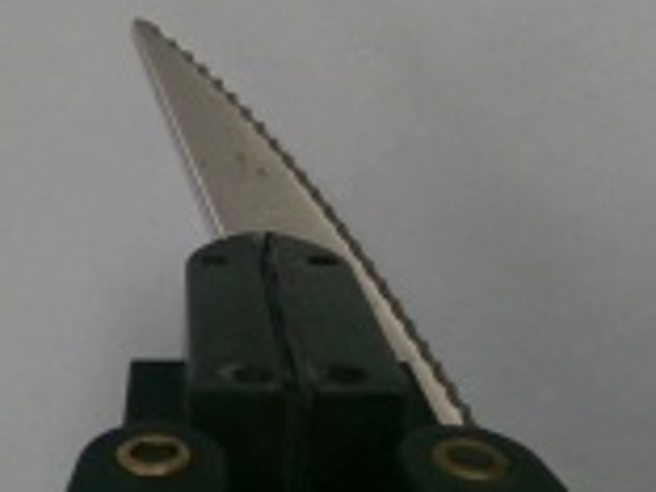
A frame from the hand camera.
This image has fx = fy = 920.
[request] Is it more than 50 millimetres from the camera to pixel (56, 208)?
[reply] yes
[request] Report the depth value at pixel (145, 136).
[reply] approx. 12.0 centimetres
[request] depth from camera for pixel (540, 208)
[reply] approx. 12.1 centimetres
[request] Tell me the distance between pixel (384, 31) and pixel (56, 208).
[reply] approx. 5.1 centimetres
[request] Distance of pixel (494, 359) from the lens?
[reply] approx. 11.4 centimetres
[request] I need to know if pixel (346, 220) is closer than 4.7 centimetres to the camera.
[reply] no
